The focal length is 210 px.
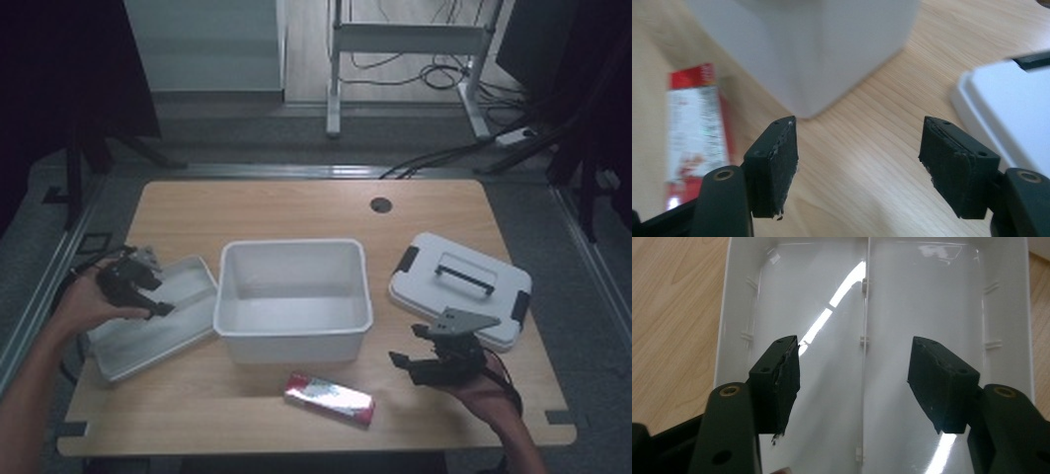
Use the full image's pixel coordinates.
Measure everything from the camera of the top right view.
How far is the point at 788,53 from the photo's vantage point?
0.411 ft

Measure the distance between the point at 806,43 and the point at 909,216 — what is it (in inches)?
5.29

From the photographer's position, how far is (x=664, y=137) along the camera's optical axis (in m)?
0.191

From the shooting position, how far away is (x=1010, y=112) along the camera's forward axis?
0.159 meters

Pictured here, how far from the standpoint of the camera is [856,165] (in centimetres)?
17.1

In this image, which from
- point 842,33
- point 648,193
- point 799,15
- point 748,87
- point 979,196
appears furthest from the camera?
point 748,87

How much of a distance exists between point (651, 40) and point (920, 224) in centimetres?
36.1

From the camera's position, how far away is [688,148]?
15.6 centimetres

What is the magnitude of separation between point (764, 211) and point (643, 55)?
298 millimetres

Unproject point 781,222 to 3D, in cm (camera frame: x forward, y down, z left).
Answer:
(15.0, 7.3, 4.1)

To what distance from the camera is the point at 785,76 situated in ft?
0.468

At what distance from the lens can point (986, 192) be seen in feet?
0.220

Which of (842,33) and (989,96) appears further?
(989,96)

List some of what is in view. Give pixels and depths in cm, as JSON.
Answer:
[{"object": "lid", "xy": [1006, 113], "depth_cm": 15.9}, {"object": "packet", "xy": [693, 133], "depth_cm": 16.3}]

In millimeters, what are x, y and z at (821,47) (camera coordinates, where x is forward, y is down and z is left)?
(137, -46, 12)

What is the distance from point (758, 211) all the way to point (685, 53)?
0.265 m

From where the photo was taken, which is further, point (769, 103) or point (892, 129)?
point (769, 103)

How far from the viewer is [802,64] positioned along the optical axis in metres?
0.137
